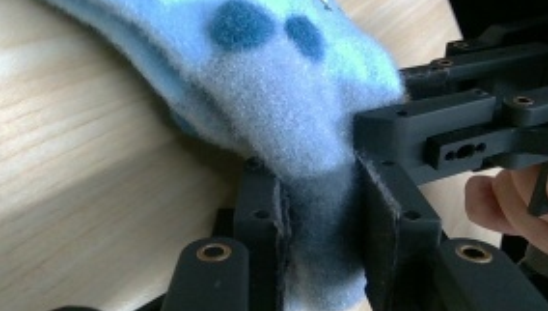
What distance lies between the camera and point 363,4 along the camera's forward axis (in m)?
0.224

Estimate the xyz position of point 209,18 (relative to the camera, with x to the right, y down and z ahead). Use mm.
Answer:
(-13, -29, 88)

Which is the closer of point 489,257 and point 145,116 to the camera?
point 489,257

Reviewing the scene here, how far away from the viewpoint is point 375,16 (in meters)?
0.232

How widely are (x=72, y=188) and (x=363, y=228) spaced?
64 millimetres

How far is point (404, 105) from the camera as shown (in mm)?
100

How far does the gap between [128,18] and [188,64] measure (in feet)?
0.067

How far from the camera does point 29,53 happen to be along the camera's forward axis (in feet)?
0.296

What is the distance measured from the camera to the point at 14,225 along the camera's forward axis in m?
0.081

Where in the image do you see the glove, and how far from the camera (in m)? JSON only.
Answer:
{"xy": [259, 53], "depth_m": 0.089}

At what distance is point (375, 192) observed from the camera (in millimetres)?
85

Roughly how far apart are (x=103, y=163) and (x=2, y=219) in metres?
0.023

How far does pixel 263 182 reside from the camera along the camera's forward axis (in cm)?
8.7

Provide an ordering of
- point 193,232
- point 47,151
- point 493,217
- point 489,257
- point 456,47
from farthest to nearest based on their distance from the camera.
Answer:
point 493,217 → point 456,47 → point 193,232 → point 47,151 → point 489,257

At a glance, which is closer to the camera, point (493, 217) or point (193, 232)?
point (193, 232)

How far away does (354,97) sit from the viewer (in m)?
0.102

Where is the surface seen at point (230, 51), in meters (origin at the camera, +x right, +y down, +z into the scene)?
(-0.009, -0.021, 0.087)

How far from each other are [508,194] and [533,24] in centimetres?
7.0
